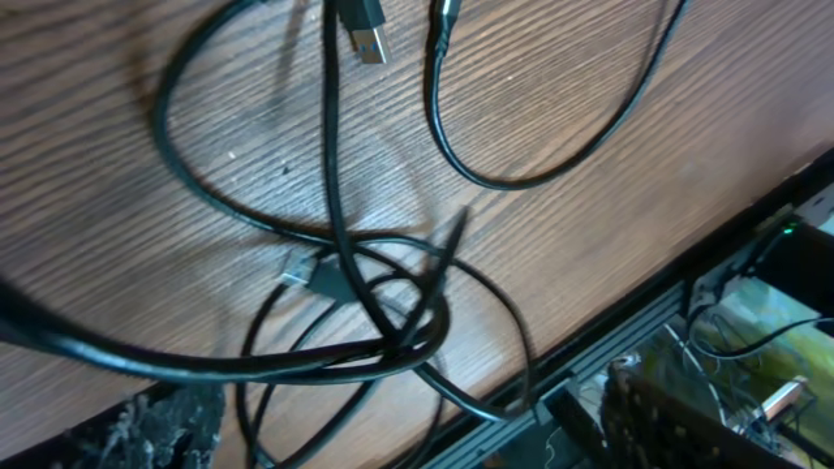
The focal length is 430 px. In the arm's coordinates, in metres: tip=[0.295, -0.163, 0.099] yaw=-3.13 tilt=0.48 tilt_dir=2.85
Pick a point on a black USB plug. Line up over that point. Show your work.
Black USB plug: pixel (369, 28)
Where the gripper would land: (299, 179)
Gap right in the image ~ 0.032 m
Gap up in the image ~ 0.059 m
Image right, in the arm's axes = (cos(yaw), sin(yaw)) = (cos(-3.13), sin(-3.13)) = (-1.000, -0.012)
Image up, in the arm's axes = (-sin(yaw), cos(yaw)) = (0.012, -1.000)
Move = gap right * image right + gap up * image up = 0.032 * (-1.000, -0.012) + 0.059 * (0.012, -1.000) = (-0.031, -0.059) m
New position = tip + move = (0.295, -0.163) + (-0.031, -0.059) = (0.264, -0.222) m
Length of the move = sqrt((-0.031)**2 + (-0.059)**2) = 0.067 m
Lined up to begin with (within 0.02 m)? 0.067 >= 0.02, so no
